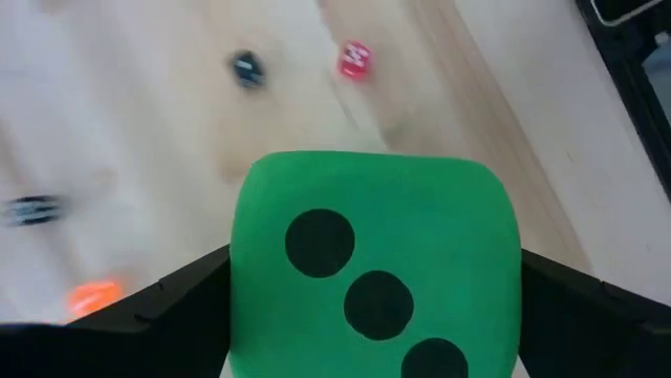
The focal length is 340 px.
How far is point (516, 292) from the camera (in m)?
0.09
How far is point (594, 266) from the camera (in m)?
0.20
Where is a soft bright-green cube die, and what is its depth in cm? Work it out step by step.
Location: (374, 284)
Opposite edges: (232, 265), (520, 265)
Size in the image = 520 - 232 = 288 px
Real size: about 7.2 cm
Depth = focal length * real size / size in the image = 340 * 7.2 / 288 = 8.5 cm
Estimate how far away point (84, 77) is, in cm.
17.8
